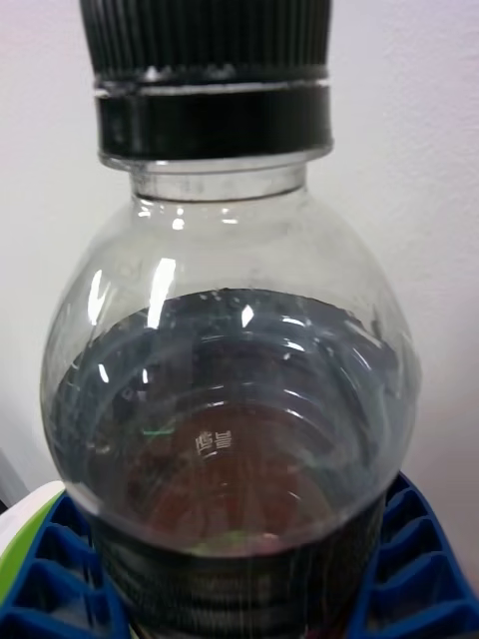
What's the distance from my viewpoint to pixel (404, 232)?
a. 30.3 cm b. 18.7 cm
a
depth of pixel (453, 183)
a. 11.4 cm b. 27.7 cm c. 17.8 cm
b
I need to know which is nearer the camera, pixel (70, 134) or pixel (392, 57).
a. pixel (392, 57) b. pixel (70, 134)
a
